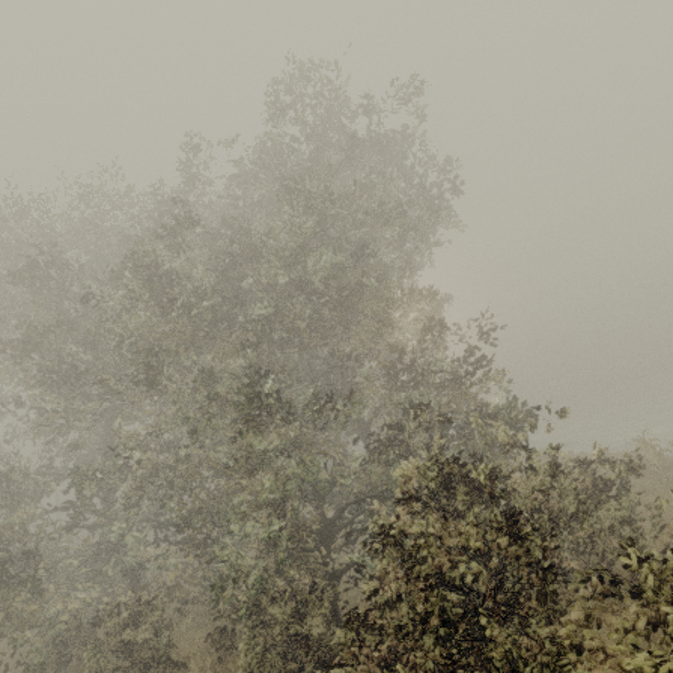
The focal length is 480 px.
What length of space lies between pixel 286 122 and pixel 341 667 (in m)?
13.9

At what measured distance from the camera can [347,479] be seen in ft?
39.7

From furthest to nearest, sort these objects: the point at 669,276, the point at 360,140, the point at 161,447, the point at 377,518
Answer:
the point at 669,276
the point at 360,140
the point at 161,447
the point at 377,518

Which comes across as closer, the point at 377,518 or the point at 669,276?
the point at 377,518

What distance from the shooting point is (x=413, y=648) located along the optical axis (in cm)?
604

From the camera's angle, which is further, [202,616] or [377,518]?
[202,616]

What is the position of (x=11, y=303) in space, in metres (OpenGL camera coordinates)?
(-11.04, 1.18, -16.27)

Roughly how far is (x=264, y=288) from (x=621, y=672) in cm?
1012

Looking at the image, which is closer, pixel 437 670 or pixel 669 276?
pixel 437 670

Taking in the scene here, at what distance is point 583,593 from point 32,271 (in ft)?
49.6

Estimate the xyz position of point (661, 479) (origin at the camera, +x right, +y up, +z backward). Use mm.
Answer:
(12342, -5369, -18551)

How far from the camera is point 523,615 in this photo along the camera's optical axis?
647cm

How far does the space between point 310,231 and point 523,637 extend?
8344 millimetres

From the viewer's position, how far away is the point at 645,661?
17.2 feet

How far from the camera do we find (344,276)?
11563 mm

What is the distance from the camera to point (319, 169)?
44.8 feet

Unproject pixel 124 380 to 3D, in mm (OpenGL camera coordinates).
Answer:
(-7218, -1424, -16387)

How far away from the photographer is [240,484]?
1145cm

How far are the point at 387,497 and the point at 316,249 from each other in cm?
678

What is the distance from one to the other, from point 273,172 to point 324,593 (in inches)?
462

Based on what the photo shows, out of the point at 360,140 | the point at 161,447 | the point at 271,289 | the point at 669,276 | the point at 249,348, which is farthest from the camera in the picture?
the point at 669,276

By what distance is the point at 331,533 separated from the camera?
13414 mm
